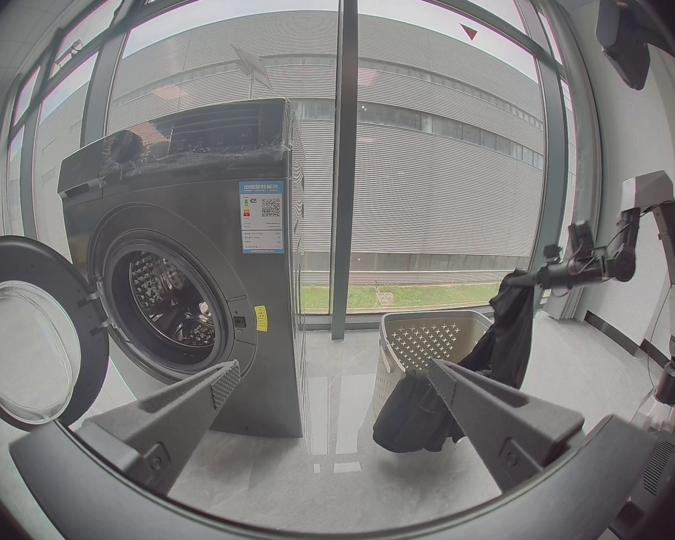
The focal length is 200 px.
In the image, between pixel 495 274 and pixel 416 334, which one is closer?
pixel 416 334

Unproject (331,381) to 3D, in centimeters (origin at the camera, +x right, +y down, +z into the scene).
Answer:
(-2.3, 45.5, 76.8)

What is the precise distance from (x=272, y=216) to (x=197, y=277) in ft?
0.597

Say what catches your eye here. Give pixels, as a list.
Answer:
- drum [170, 302]

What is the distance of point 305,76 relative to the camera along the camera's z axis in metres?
0.687

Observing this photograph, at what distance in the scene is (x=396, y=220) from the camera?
3.207ft

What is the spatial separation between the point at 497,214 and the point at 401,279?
74.2 centimetres

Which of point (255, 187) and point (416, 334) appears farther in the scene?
point (416, 334)

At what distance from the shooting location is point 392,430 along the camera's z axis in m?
0.416

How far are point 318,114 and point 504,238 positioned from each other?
1.326 meters

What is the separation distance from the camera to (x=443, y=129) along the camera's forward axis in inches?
32.30

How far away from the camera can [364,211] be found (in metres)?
0.949

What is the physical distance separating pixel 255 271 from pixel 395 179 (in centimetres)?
84.4

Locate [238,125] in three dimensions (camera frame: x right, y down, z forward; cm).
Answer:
(-14.1, -20.8, 22.9)

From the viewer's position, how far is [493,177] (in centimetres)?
94.0

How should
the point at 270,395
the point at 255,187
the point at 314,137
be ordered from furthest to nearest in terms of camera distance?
1. the point at 314,137
2. the point at 270,395
3. the point at 255,187

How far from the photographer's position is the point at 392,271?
42.50 inches

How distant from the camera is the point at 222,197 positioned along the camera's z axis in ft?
0.870
